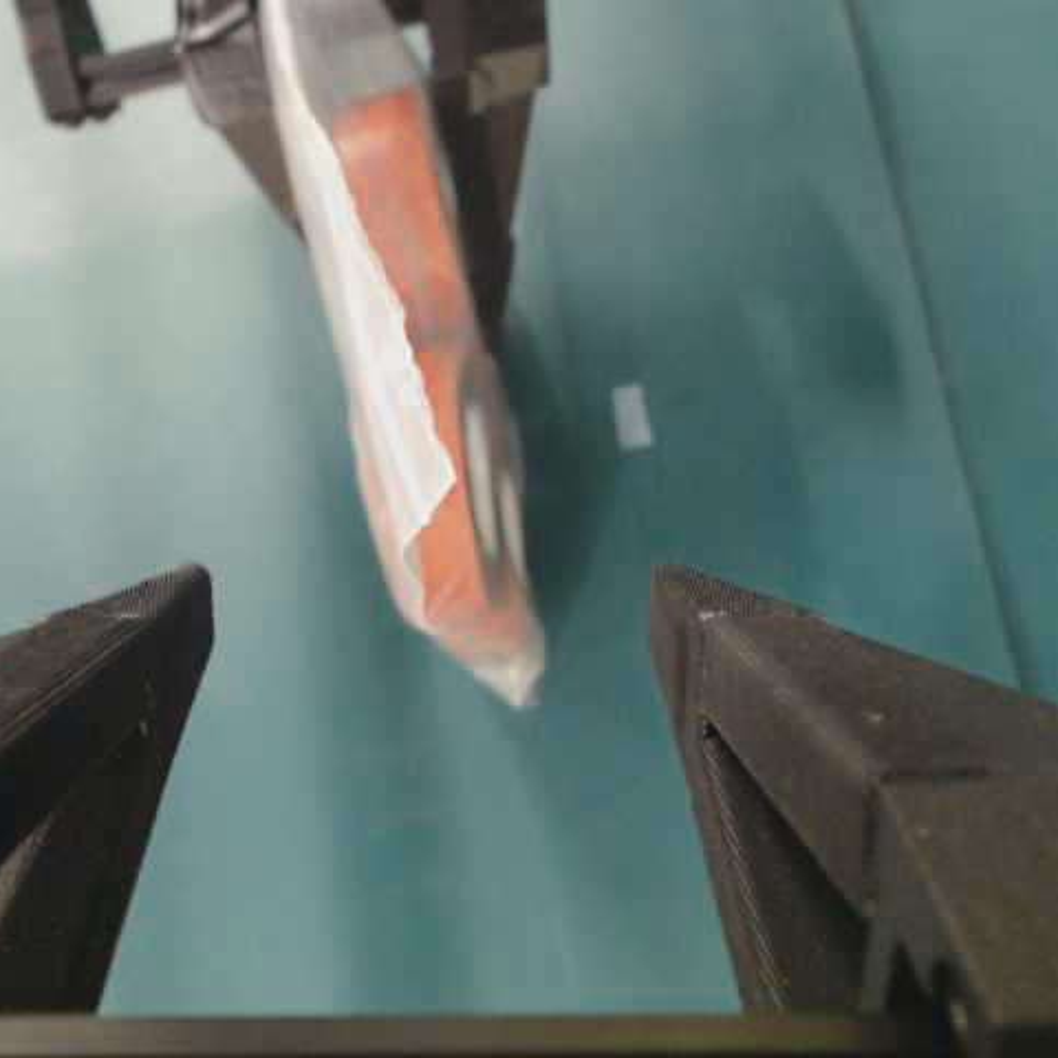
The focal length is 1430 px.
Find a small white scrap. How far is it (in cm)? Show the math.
Position in the image: (631, 413)
Endpoints: (625, 387), (637, 447)
Span in pixels = sqrt((637 - 625)^2 + (447 - 387)^2) = 61 px
Actual span ≈ 1.8 cm
Depth = focal length * actual span / span in pixels = 1430 * 1.8 / 61 = 42.2 cm
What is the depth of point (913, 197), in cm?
41.0
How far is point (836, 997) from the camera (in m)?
0.110
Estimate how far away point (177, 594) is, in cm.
14.9
